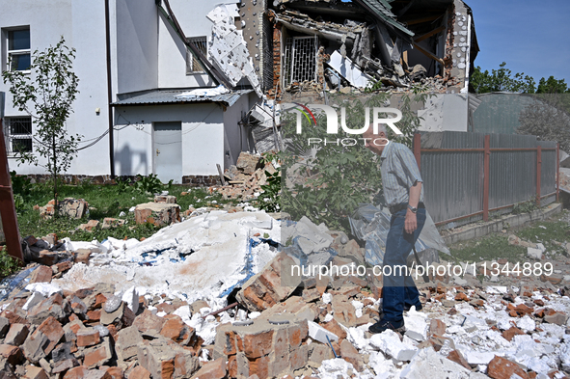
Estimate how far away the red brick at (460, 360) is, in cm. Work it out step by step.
Opposite edges: (446, 356), (471, 369)
True size ≈ 21.2 cm
Size in the image = √((471 - 446)² + (369 - 356)²) = 28 px
Focal length ≈ 390 px
Distance from the camera = focal length × true size / size in the image = 390 × 21.2 / 28 = 295.3 cm
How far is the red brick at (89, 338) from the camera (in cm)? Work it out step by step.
Opposite edges: (76, 337), (100, 337)
True size ≈ 18.8 cm
Size in the image = 100 - 76 = 24 px
Distance from the camera = focal length × true size / size in the image = 390 × 18.8 / 24 = 305.5 cm
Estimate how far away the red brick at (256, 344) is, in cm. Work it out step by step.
Opposite edges: (242, 342), (272, 342)
True size ≈ 22.5 cm
Size in the image = 272 - 242 = 30 px
Distance from the camera = focal length × true size / size in the image = 390 × 22.5 / 30 = 292.5 cm
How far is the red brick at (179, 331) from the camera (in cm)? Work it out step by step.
Opposite edges: (164, 317), (194, 332)
True size ≈ 28.6 cm
Size in the image = √((194 - 164)² + (332 - 317)²) = 34 px
Distance from the camera = focal length × true size / size in the image = 390 × 28.6 / 34 = 328.1 cm
